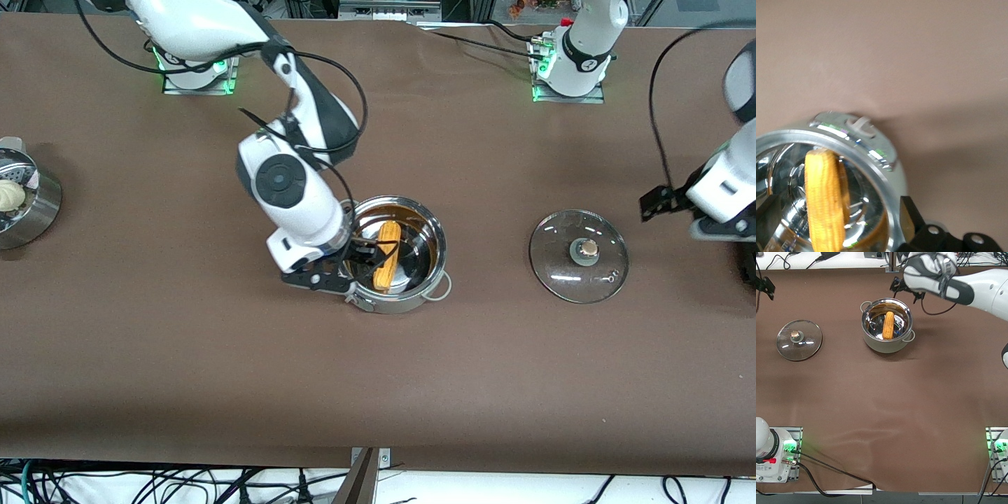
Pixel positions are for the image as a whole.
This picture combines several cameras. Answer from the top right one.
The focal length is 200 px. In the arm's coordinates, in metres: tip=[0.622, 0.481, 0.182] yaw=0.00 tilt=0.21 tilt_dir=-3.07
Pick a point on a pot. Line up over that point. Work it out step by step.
Pot: pixel (859, 144)
Going straight down, the gripper lands at: (871, 148)
Error right in the picture ≈ 0.001 m
Error up in the picture ≈ 0.031 m
Picture right, in the arm's axes = (cos(yaw), sin(yaw)) = (cos(0.00), sin(0.00)) = (1.000, 0.000)
Picture up, in the arm's axes = (-sin(yaw), cos(yaw)) = (0.000, 1.000)
Move = error right · picture right + error up · picture up = 0.001 · (1.000, 0.000) + 0.031 · (0.000, 1.000) = (0.001, 0.031) m
New position = tip + move = (0.622, 0.481) + (0.001, 0.031) = (0.623, 0.512) m
Length of the move = √(0.001² + 0.031²) = 0.031 m
Lined up before the move (within 0.02 m)? 0.031 ≥ 0.02, so no
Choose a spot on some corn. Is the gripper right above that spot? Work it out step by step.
Corn: pixel (825, 200)
Going straight down, the gripper lands at: (871, 148)
Error right in the picture ≈ -0.051 m
Error up in the picture ≈ -0.053 m
Picture right, in the arm's axes = (cos(yaw), sin(yaw)) = (cos(0.00), sin(0.00)) = (1.000, 0.000)
Picture up, in the arm's axes = (-sin(yaw), cos(yaw)) = (0.000, 1.000)
Move = error right · picture right + error up · picture up = -0.051 · (1.000, 0.000) + (-0.053) · (0.000, 1.000) = (-0.051, -0.053) m
New position = tip + move = (0.622, 0.481) + (-0.051, -0.053) = (0.571, 0.428) m
Length of the move = √((-0.051)² + (-0.053)²) = 0.074 m
Lined up (within 0.02 m)? 0.074 ≥ 0.02, so no
